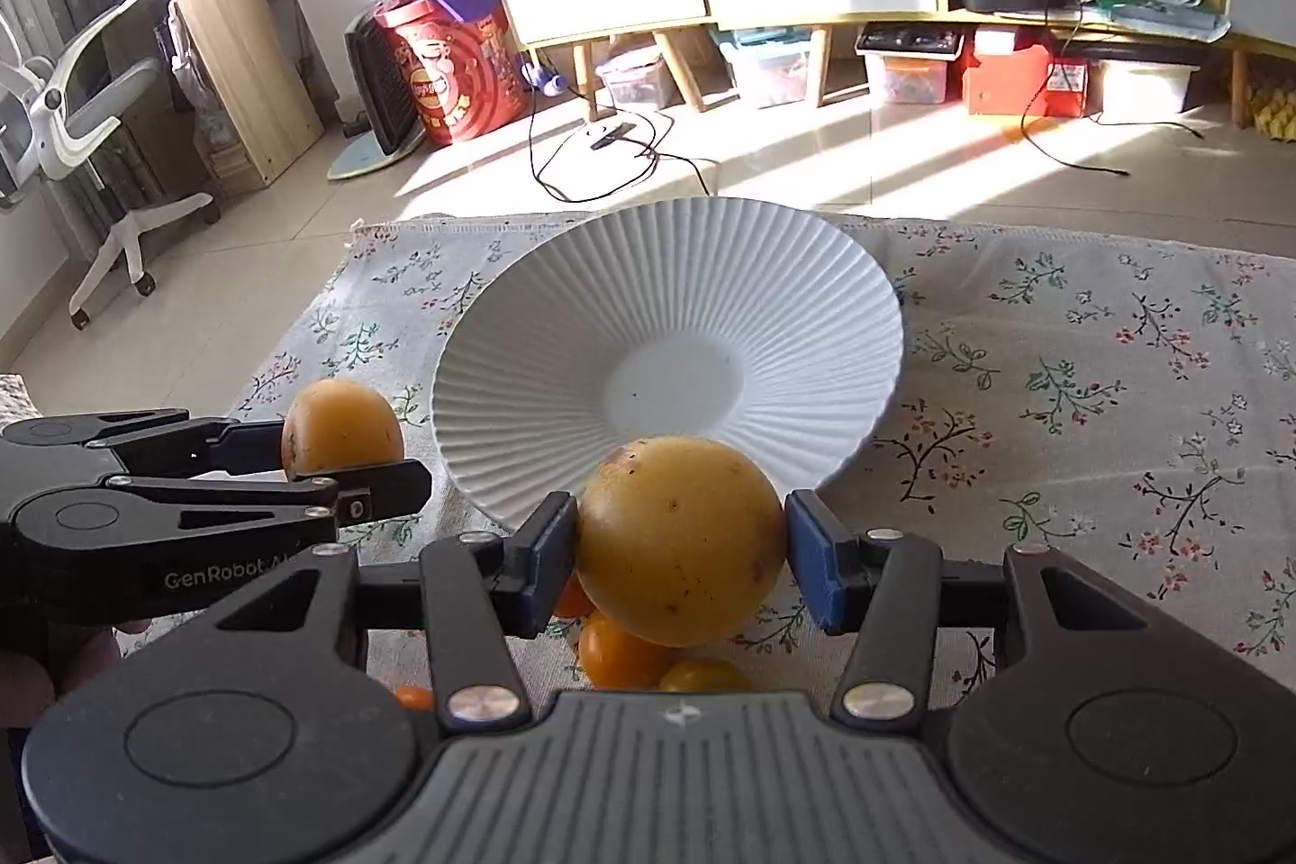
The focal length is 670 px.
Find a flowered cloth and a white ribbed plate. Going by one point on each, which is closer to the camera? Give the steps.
Flowered cloth: at (1182, 416), depth ≈ 23.3 cm
White ribbed plate: at (742, 322), depth ≈ 31.4 cm
Comparison: 23.3 < 31.4
Closer to the camera: flowered cloth
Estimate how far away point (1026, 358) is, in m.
0.276
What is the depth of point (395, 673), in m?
0.225
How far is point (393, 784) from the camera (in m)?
0.042
